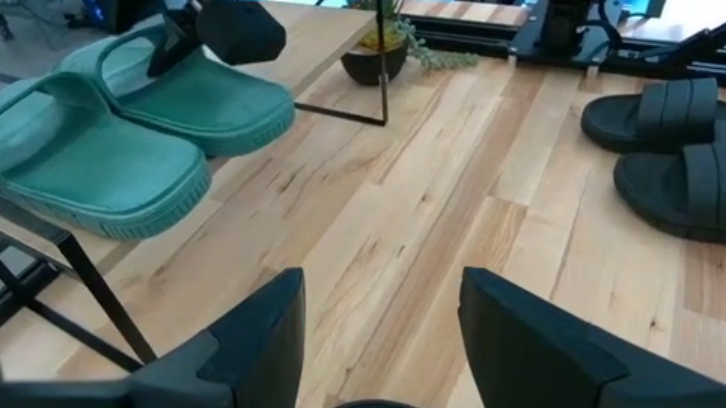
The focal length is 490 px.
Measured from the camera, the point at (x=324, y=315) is 0.431 m away.
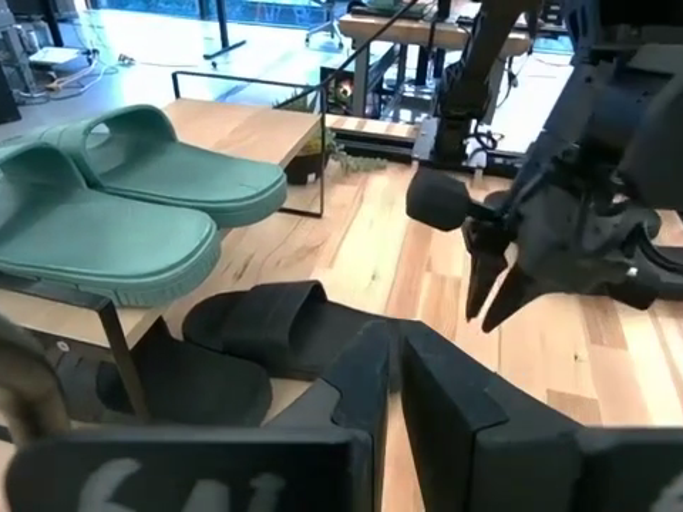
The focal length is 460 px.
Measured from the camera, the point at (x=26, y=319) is 0.262 m away.
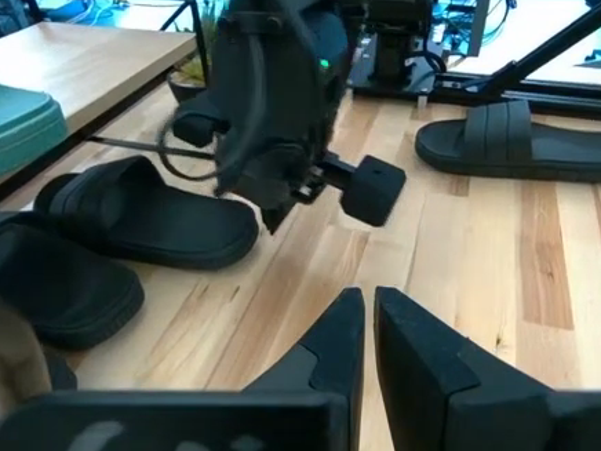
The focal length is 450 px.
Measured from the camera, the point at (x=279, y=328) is 0.356 m away.
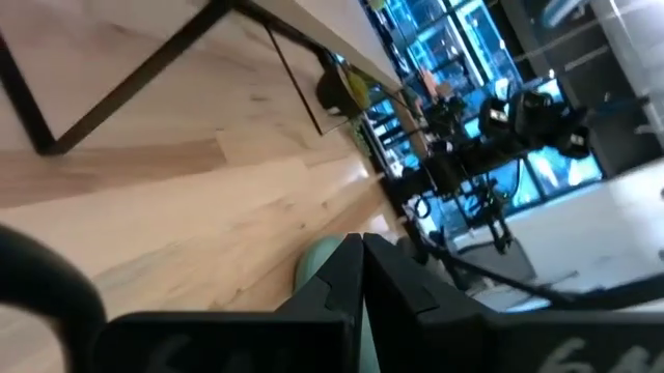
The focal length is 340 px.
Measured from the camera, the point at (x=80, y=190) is 0.185 m away.
